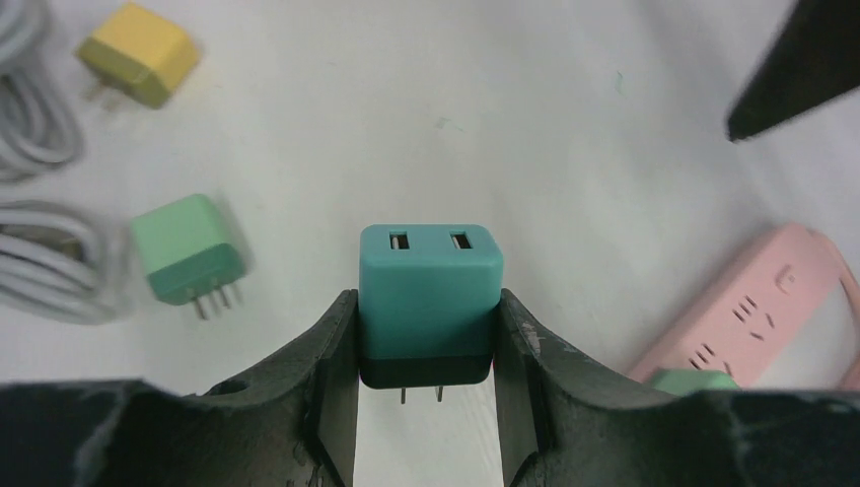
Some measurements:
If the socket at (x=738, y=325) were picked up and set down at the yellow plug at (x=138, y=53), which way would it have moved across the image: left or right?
left

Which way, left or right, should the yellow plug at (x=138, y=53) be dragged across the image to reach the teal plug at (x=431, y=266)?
right

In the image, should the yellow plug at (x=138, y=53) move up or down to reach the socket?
down

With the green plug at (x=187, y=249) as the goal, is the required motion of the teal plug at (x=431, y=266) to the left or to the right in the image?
left

